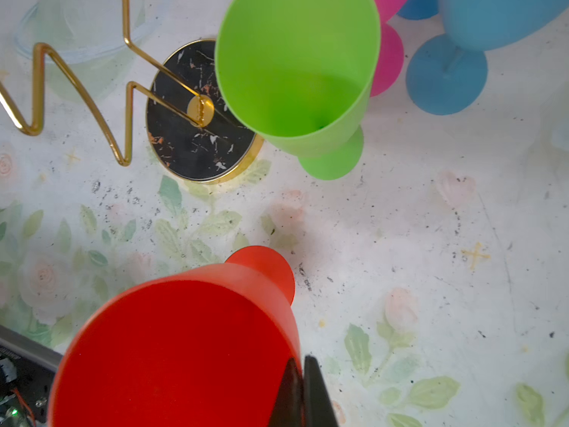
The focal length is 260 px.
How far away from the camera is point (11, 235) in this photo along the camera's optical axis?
1.417 feet

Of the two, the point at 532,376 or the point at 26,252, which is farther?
the point at 26,252

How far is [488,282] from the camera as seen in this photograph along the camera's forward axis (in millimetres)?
238

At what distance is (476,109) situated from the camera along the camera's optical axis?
245 mm

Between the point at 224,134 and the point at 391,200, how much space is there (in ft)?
0.657

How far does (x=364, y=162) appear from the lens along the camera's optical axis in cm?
27.6

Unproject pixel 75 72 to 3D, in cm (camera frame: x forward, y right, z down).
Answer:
(39.6, -29.5, -18.8)

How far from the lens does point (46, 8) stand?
413 millimetres

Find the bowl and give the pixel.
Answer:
(181,359)

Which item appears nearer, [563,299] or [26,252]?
[563,299]

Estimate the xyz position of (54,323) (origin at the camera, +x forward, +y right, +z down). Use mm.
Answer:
(405, -346, 155)

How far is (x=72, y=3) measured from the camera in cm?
39.9

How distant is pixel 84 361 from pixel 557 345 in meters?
0.360

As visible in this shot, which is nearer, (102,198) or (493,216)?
(493,216)

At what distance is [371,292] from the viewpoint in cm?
27.1

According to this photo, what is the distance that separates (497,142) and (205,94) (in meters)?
0.315

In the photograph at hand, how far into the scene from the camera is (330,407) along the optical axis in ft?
0.217

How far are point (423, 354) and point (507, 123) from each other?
23.3cm
